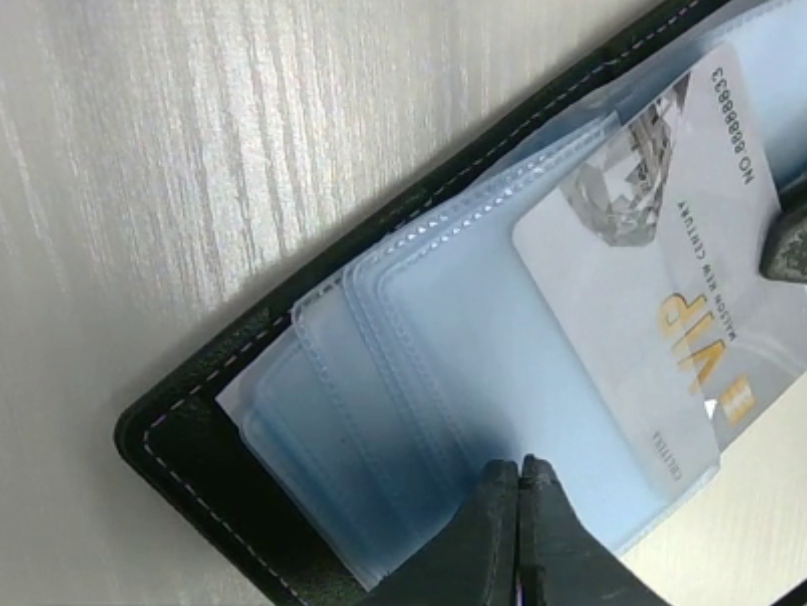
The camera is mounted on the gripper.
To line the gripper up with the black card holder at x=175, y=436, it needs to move 49 mm to the left.
